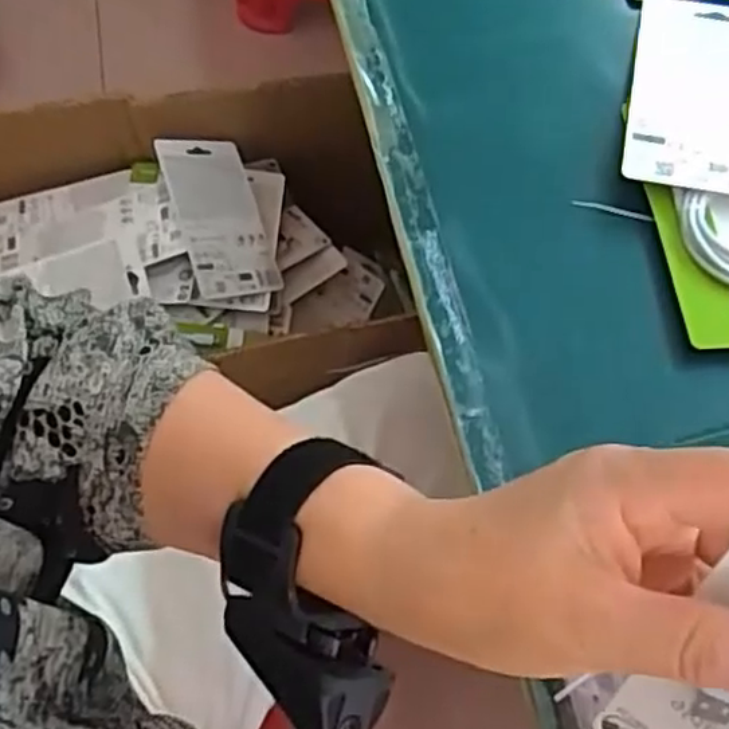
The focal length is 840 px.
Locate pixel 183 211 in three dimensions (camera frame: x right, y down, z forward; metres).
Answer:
(-0.186, -0.159, 0.866)

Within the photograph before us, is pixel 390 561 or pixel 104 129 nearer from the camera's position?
pixel 390 561

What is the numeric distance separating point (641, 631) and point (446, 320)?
0.237 metres

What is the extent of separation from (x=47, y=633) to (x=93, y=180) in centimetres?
71.6

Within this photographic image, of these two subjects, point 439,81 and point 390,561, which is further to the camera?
point 439,81

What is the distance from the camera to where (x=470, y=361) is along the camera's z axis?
0.438m

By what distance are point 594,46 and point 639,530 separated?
1.276 feet

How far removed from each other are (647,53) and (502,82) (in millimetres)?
104

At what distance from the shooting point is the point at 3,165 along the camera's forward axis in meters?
0.904

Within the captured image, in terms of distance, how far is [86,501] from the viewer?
0.355 meters

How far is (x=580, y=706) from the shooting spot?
369 mm

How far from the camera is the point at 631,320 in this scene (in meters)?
0.455

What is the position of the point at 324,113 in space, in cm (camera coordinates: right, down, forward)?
(-4.3, -26.8, 87.4)

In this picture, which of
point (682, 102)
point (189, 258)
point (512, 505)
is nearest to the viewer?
point (512, 505)

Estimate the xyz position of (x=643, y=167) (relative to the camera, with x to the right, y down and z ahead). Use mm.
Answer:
(160, -113, 464)

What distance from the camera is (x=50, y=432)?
0.336m

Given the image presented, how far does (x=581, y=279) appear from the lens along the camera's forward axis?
1.540 ft

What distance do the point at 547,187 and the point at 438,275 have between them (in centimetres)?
8.9

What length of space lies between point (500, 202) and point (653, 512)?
0.950 ft

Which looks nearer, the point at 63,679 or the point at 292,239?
the point at 63,679

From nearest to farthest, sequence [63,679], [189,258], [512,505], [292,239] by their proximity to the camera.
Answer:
1. [512,505]
2. [63,679]
3. [189,258]
4. [292,239]

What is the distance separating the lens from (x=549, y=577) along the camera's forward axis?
23.7 cm

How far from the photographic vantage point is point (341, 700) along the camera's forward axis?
0.303m
